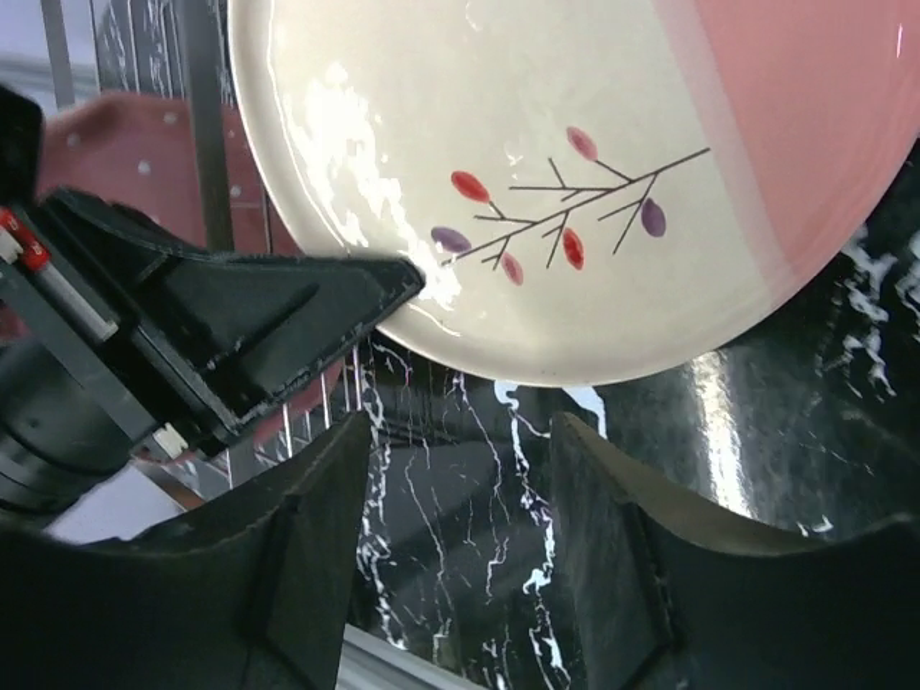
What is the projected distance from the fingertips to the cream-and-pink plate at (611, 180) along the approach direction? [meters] 0.075
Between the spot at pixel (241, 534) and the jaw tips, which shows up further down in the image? the spot at pixel (241, 534)
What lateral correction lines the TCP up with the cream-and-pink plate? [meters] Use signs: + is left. -0.048
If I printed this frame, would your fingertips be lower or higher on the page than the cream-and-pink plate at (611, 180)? lower
